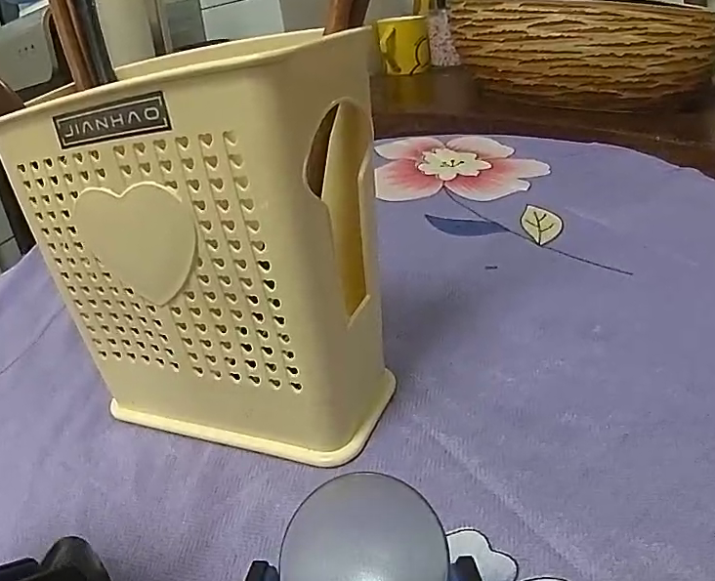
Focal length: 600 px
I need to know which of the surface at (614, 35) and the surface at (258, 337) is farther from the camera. the surface at (614, 35)
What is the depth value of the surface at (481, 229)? approximately 39.5 centimeters
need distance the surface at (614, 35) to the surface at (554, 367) approximately 51.1 centimeters
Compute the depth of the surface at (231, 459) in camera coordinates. approximately 23.8 centimeters
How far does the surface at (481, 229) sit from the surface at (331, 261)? approximately 22.1 centimeters
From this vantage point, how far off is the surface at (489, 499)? approximately 20.1 centimeters
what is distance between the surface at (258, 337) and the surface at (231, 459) approximately 6.3 centimeters
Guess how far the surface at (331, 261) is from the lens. approximately 19.6 centimeters
